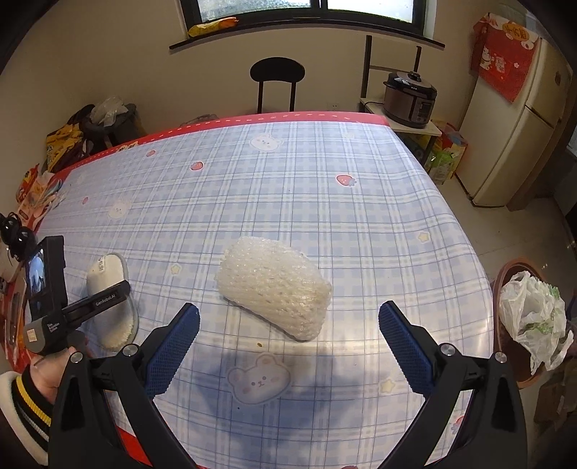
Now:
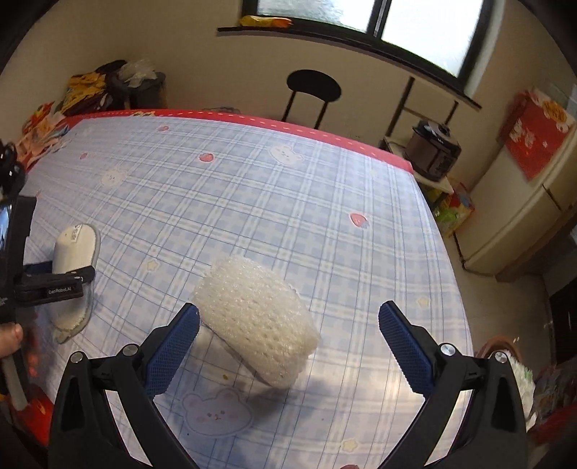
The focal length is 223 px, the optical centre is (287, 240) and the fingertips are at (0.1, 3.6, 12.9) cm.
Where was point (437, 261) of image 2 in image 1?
[427, 197]
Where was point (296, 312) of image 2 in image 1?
[302, 266]
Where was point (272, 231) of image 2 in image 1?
[270, 210]
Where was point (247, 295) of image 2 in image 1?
[259, 264]
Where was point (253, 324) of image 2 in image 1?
[269, 286]
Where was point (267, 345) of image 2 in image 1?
[284, 300]
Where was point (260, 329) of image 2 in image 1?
[276, 289]
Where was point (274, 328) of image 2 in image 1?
[286, 284]
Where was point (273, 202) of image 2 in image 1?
[265, 186]
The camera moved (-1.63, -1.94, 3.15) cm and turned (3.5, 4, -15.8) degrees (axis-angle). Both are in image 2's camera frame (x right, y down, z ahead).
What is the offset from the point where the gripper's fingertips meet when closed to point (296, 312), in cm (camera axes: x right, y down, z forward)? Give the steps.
Same point in image 1: (302, 266)
Lens distortion: too large to triangulate
Estimated depth ≈ 17.1 cm
Right of the camera ≈ 0.7 cm
Down from the camera ≈ 5.7 cm
From the fingertips = (right, down, depth) - fingertips = (0.7, 5.7, 17.1) - (0.1, 3.6, 12.9) = (0.6, 2.1, 4.2) cm
Between the fingers? no
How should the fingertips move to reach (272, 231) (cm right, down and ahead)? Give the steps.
Same point in image 1: (270, 210)
Lens distortion: small
Without the rotation = (270, 210) rotated by (-3.5, -4, 15.8) degrees = (262, 218)
Shift in y = 218 - 231 = -13 px
Pixels from centre = 218 - 240 = -22 px
Depth = (focal length · move down - pixels from centre · move ahead) / shift = (223 · (-1.94) - (-22) · 3.15) / (-13) = (-432.62 - (-69.3)) / (-13) = -363.32 / (-13) = 27.9 cm
Right of the camera = (x - centre x) · depth / focal length = (272 - 287) · 27.9 / 223 = -1.9 cm
Down from the camera = (y - centre y) · depth / focal length = (231 - 240) · 27.9 / 223 = -1.1 cm
From the fingertips = (right, down, depth) - fingertips = (-1.9, -1.1, 27.9) - (0.1, 3.6, 12.9) = (-2.0, -4.7, 15.0) cm
Between the fingers? no
